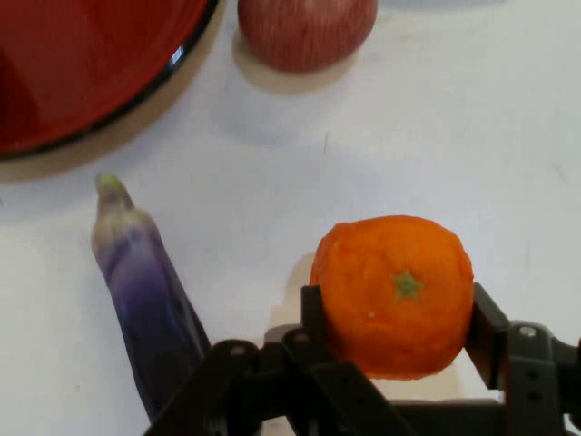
<question>Point to the long glossy eggplant, then give the depth in centimeters. Not visible? Then just say 'NOT_FOUND'.</question>
<answer><144, 300>, 22.1 cm</answer>
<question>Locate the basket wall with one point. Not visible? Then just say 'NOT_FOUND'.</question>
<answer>NOT_FOUND</answer>
<question>Find the round orange fruit. Give the pixel, then the depth in centimeters. Not visible? Then just say 'NOT_FOUND'.</question>
<answer><393, 292>, 15.4 cm</answer>
<question>For this image, determine the depth of the spot at <496, 323>.</question>
<answer>About 14.5 cm</answer>
